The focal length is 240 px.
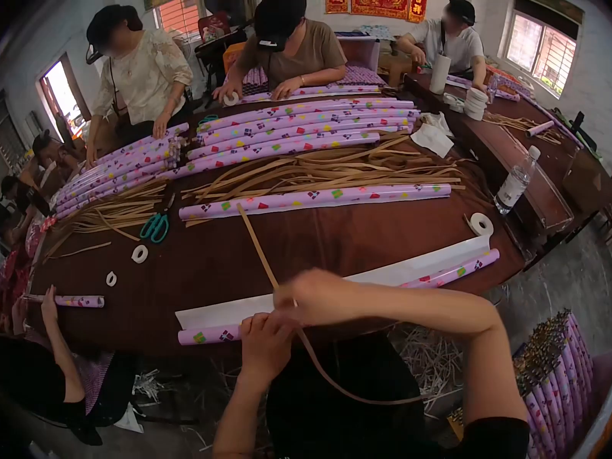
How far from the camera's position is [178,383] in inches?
31.42

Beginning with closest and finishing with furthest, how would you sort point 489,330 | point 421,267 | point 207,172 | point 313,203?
point 489,330
point 421,267
point 313,203
point 207,172

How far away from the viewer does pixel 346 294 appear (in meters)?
0.275

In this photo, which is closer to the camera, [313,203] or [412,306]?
[412,306]

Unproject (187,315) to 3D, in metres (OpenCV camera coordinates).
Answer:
(-0.221, 0.160, 0.377)

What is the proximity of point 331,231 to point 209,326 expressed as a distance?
315mm

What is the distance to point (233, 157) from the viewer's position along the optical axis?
2.091ft

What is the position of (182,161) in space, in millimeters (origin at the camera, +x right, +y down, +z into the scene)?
(-442, -239, 727)

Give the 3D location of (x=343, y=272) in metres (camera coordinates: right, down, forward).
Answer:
(0.072, 0.082, 0.444)

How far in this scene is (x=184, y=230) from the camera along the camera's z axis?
534mm

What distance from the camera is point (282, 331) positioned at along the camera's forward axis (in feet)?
1.158

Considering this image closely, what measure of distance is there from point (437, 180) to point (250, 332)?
0.565 metres

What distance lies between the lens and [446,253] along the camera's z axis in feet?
1.430

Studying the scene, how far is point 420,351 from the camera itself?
3.143 feet

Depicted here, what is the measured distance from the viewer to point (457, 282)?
40.0cm

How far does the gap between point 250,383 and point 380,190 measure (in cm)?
48.9

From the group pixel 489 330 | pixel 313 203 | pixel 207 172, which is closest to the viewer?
pixel 489 330

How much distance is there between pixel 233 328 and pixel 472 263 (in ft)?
1.611

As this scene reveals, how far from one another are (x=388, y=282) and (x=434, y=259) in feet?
0.399

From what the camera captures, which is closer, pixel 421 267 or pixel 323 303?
pixel 323 303

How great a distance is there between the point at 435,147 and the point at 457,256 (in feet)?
1.345

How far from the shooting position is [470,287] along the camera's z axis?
0.396m

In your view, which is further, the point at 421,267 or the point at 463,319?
the point at 421,267
